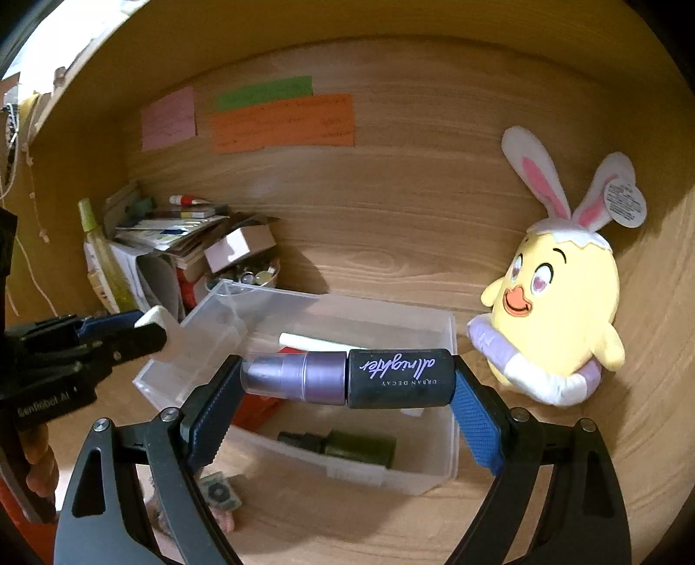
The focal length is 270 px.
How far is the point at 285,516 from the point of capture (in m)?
0.155

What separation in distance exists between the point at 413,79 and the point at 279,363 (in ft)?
0.962

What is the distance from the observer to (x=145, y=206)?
1.237 ft

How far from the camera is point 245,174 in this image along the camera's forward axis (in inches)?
13.02

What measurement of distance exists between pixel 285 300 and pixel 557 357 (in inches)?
10.66

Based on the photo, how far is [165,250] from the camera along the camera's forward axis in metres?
0.262

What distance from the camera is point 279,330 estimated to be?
1.035 ft

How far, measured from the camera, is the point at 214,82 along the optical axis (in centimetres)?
25.7

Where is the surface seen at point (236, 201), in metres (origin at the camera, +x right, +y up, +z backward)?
(-0.156, 0.128, -0.358)

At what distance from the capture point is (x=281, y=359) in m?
0.107

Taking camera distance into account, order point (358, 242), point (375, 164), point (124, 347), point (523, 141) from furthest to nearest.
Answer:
point (358, 242) > point (375, 164) > point (523, 141) > point (124, 347)

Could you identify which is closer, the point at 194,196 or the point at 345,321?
the point at 345,321

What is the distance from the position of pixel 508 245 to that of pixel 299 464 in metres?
0.323

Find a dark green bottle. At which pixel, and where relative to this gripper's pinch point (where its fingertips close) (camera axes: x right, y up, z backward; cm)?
[348, 443], offset (0.3, -8.1, -5.0)

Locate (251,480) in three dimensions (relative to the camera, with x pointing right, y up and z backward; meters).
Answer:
(-0.079, -0.167, -0.180)

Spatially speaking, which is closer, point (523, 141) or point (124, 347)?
point (124, 347)

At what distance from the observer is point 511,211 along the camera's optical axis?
0.261 metres

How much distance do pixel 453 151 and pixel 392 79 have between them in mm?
104
